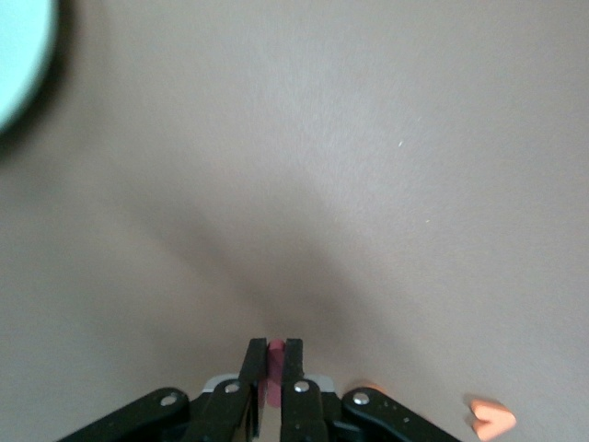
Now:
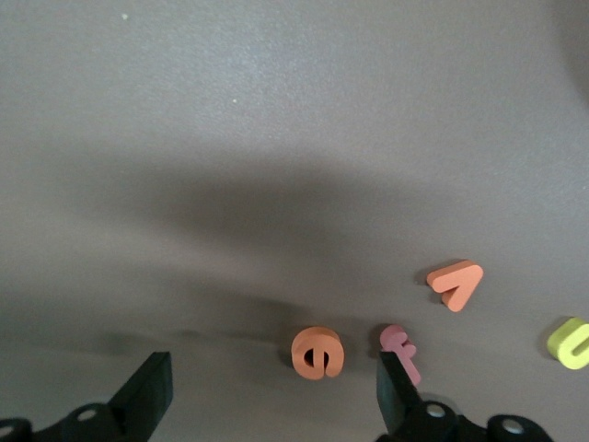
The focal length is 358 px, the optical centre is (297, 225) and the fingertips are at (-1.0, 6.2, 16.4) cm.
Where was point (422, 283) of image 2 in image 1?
[467, 403]
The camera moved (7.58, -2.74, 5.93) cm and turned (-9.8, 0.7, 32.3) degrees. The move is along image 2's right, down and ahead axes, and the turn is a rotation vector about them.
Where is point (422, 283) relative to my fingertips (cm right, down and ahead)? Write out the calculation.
Same point in image 1: (467, 403)
Lens distortion: small
With the camera's turn undone = (467, 403) rotated by (9.8, -0.7, -32.3) degrees = (504, 226)
Parallax in x = 504 - 422 = 82 px
Pixels from centre = 504 - 297 = 207 px
Depth = (focal length * move right - pixels from centre * move ahead) / parallax = (358 * 7.58 - 207 * 5.93) / 82 = (2713.64 - 1227.51) / 82 = 1486.13 / 82 = 18.1 cm
Right of the camera = (x - centre x) * depth / focal length = (422 - 297) * 18.1 / 358 = 6.3 cm
Down from the camera = (y - centre y) * depth / focal length = (283 - 225) * 18.1 / 358 = 2.9 cm
From the fingertips = (right, down, depth) - fingertips = (6.3, 2.9, 18.1) - (-1.0, 6.2, 16.4) = (7.3, -3.3, 1.7) cm
Would the fingertips close on that exact spot? no
